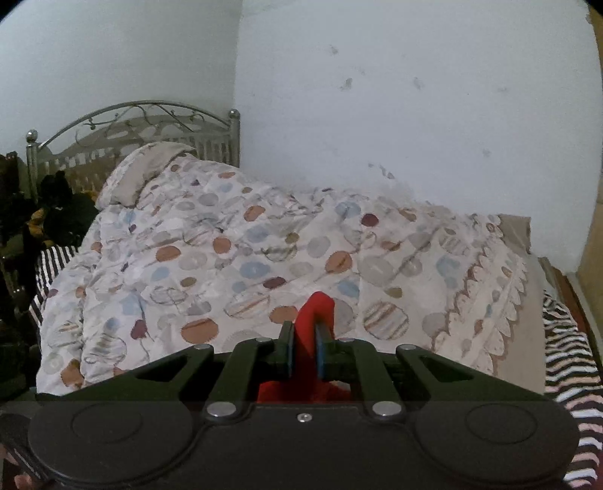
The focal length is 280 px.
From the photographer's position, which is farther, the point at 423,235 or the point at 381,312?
the point at 423,235

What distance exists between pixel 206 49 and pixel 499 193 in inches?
79.87

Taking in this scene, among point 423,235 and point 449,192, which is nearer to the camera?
point 423,235

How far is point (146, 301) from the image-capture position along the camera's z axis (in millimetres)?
485

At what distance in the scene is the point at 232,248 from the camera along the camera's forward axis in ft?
2.200

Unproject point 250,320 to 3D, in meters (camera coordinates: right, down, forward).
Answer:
(-0.091, 0.101, 0.461)

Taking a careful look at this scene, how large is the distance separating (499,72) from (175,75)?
6.089ft

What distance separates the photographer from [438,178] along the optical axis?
1228mm

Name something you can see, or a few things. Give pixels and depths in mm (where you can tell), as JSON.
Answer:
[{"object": "metal headboard", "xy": [132, 124], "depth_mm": 1316}, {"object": "pale wall", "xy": [415, 113], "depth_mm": 1180}, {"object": "striped blanket", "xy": [569, 358]}, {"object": "pillow", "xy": [147, 170], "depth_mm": 976}]

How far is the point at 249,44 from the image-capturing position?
1.602m

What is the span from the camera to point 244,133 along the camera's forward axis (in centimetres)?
192.0

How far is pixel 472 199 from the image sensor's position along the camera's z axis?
114.9cm

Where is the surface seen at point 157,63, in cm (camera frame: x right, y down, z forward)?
(-92.9, -123.7, 126.7)

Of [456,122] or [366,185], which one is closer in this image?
[456,122]

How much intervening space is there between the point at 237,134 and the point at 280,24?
0.901 metres

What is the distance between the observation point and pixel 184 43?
1345 mm

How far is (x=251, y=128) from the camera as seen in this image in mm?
1864

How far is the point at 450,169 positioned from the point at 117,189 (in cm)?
147.5
